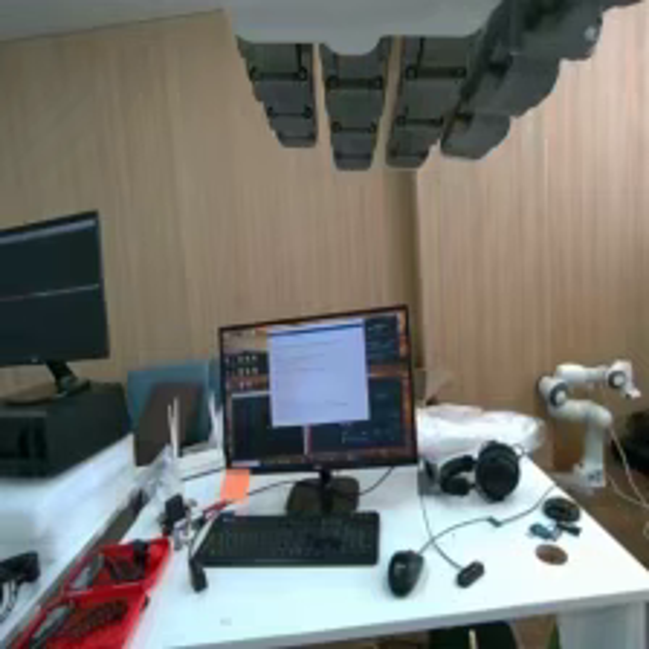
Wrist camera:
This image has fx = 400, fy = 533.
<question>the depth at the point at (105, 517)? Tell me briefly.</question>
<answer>Close to 3.8 ft.</answer>
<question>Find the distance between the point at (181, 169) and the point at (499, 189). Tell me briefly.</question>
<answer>Approximately 6.9 ft.</answer>
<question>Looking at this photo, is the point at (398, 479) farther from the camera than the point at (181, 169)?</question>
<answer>Nope</answer>
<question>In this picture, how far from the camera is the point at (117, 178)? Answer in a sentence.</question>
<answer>I'd estimate 8.8 ft.</answer>
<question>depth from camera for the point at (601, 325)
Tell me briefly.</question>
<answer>8.8 ft, roughly.</answer>
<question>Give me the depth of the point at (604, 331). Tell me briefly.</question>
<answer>Depth: 8.8 ft.</answer>
